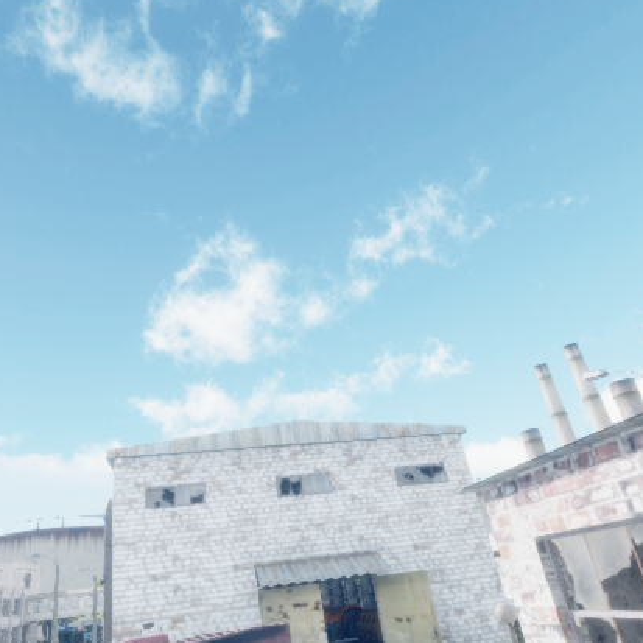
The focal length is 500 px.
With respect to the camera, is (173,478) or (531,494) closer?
(531,494)

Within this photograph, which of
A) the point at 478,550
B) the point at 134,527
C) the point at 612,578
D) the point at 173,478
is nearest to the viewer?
the point at 612,578

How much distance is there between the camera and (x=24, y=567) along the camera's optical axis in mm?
62877

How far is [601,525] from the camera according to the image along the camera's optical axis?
509 centimetres

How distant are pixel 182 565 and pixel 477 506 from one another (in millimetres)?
15390

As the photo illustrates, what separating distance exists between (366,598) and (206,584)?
2273 centimetres

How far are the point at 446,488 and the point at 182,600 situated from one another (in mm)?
14454

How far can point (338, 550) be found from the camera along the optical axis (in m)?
23.2

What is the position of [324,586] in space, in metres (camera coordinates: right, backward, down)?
(0.23, -50.59, 28.88)

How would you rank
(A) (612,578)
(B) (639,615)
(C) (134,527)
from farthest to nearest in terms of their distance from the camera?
1. (C) (134,527)
2. (A) (612,578)
3. (B) (639,615)

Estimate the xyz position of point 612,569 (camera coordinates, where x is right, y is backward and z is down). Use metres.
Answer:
(3.58, -6.31, 3.16)

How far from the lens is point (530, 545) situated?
5.84 m

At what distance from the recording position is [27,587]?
68.8m

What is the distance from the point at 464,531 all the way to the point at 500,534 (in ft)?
69.9

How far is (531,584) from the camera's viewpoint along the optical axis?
5.79 m

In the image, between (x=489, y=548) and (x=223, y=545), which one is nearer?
(x=223, y=545)

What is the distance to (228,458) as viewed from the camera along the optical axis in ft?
79.4

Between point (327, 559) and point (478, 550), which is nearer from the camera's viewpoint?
point (327, 559)

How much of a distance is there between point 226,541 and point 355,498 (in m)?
6.87

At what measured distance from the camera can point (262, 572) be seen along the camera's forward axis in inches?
836

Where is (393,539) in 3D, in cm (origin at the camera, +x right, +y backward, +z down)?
(348, -2420, 1113)

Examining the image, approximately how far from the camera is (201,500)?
34.5m

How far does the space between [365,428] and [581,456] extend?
72.0ft
